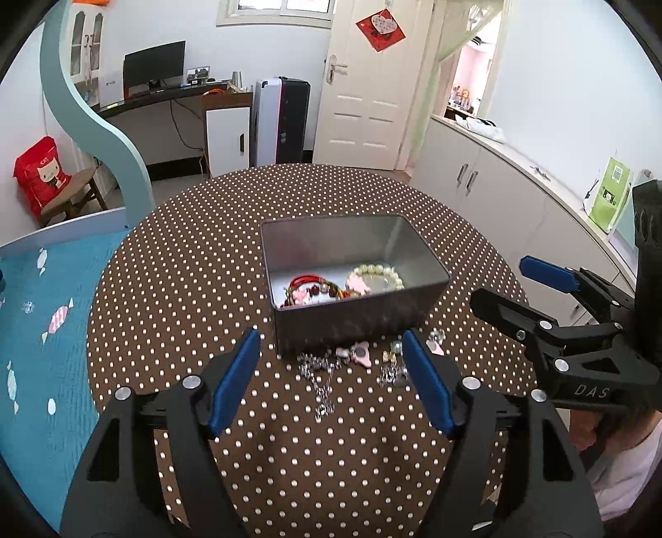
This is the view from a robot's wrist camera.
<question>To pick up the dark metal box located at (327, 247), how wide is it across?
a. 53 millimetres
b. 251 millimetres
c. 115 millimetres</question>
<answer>c.</answer>
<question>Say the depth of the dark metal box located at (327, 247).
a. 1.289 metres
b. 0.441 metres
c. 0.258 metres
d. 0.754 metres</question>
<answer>c.</answer>
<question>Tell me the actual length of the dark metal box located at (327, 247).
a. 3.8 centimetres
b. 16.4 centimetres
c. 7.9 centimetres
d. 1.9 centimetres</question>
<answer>b.</answer>
